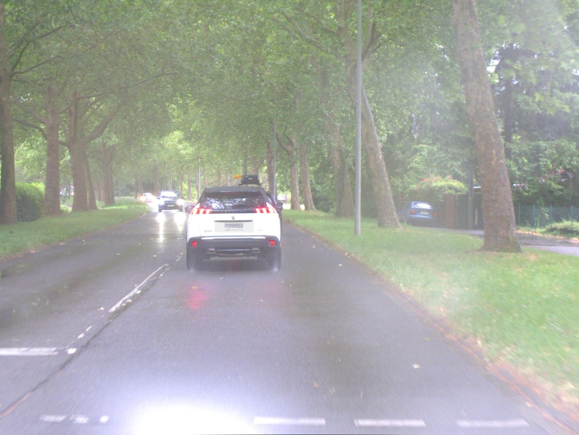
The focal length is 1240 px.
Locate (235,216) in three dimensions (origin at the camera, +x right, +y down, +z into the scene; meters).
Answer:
(-0.96, -0.02, 22.02)

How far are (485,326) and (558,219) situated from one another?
4030cm

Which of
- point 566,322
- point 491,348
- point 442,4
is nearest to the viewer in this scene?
point 491,348

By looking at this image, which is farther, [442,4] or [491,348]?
[442,4]

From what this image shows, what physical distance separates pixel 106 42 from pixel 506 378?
3951 centimetres

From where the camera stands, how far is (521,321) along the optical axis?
12.5 meters

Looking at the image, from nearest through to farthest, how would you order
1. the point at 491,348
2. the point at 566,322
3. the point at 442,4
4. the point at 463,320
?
the point at 491,348, the point at 566,322, the point at 463,320, the point at 442,4

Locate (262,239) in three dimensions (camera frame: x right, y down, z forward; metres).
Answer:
(-0.47, 0.38, 22.02)

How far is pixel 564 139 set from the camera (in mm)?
48398

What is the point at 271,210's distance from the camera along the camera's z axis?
72.6ft

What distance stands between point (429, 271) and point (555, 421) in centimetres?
1100

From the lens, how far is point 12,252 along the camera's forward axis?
27195 millimetres

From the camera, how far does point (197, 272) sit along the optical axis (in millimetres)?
21598

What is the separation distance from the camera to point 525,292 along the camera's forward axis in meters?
15.4

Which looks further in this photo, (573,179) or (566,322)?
(573,179)

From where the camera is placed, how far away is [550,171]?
49.4 meters

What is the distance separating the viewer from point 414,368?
10666 mm

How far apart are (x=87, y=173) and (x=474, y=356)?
68284 millimetres

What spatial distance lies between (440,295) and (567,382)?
6.91 metres

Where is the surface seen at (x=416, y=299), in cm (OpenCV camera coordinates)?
(171, 110, 1672)

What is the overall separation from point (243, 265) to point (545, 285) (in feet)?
22.1

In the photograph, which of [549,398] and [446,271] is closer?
[549,398]

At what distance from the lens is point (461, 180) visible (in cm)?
6592
